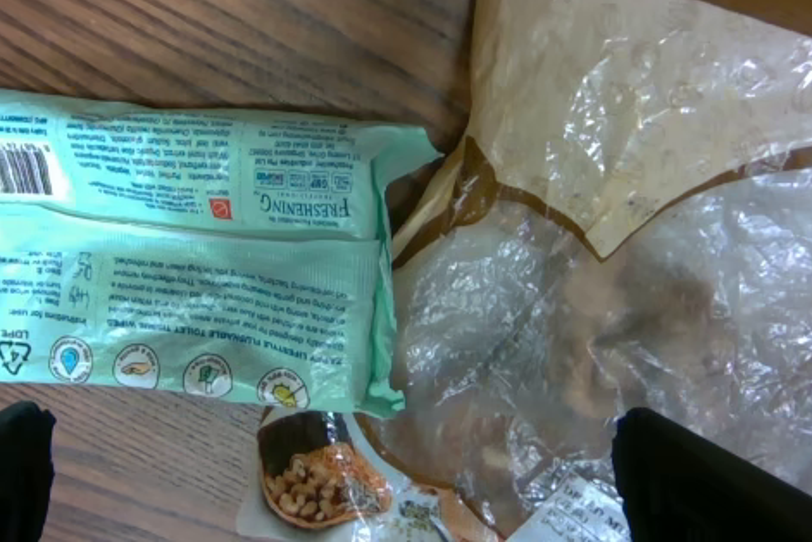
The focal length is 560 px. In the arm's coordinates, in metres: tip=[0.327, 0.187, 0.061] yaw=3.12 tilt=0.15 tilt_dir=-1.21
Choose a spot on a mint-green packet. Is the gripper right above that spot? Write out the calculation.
Mint-green packet: at (181, 228)
Going straight down, the gripper lands at: (355, 336)
Gap right in the picture ≈ -0.041 m
Gap up in the picture ≈ 0.022 m
Picture right, in the arm's axes = (cos(yaw), sin(yaw)) = (cos(3.12), sin(3.12)) = (-1.000, 0.022)
Picture up, in the arm's axes = (-sin(yaw), cos(yaw)) = (-0.022, -1.000)
Move = gap right × picture right + gap up × picture up = -0.041 × (-1.000, 0.022) + 0.022 × (-0.022, -1.000) = (0.041, -0.023) m
Goal = tip + move = (0.327, 0.187) + (0.041, -0.023) = (0.368, 0.164) m
Distance to move = √(0.041² + (-0.023)²) = 0.047 m
Lined up (within 0.02 m)? 0.047 ≥ 0.02, so no
